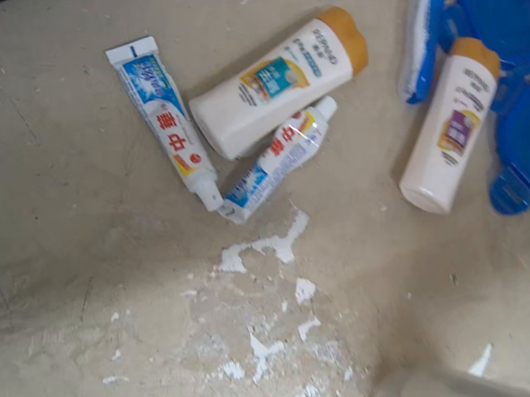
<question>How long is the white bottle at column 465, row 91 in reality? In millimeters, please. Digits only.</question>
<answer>121</answer>
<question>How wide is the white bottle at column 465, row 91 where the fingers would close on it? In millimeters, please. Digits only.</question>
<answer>36</answer>
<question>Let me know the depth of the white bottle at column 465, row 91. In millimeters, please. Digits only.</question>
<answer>254</answer>
